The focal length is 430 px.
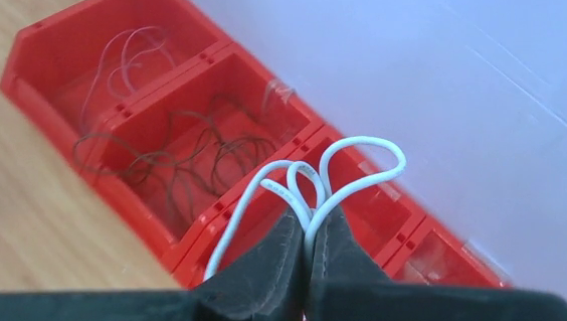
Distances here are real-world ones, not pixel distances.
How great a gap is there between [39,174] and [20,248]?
6.9 centimetres

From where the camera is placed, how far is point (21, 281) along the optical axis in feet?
1.235

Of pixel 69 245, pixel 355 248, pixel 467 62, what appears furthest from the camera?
pixel 69 245

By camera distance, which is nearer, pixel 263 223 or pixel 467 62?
pixel 467 62

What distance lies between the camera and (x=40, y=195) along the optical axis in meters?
0.411

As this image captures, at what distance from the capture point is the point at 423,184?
34.8 centimetres

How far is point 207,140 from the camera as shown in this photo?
457 mm

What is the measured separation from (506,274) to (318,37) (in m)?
0.246

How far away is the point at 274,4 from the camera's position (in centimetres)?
34.7

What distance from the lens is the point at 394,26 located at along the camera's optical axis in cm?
27.3

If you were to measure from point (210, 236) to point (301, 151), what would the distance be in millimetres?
104

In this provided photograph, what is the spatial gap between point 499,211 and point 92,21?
0.398 metres

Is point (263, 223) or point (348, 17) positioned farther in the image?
point (263, 223)

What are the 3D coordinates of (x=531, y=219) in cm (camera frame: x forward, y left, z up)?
(28.6, -17.4, -4.2)

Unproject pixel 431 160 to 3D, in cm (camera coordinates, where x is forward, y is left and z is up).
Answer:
(32.5, -11.5, 0.0)

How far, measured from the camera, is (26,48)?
1.312ft

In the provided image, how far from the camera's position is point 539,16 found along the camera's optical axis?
203 millimetres

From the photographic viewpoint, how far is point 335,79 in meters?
0.350

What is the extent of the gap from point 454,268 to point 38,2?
1.710 feet

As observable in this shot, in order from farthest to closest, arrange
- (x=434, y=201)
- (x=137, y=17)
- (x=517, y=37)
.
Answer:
(x=137, y=17) > (x=434, y=201) > (x=517, y=37)

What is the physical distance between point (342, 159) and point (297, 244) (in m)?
0.286

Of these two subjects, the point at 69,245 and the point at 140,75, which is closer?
the point at 69,245

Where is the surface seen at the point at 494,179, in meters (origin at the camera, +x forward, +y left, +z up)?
(0.288, -0.148, -0.013)
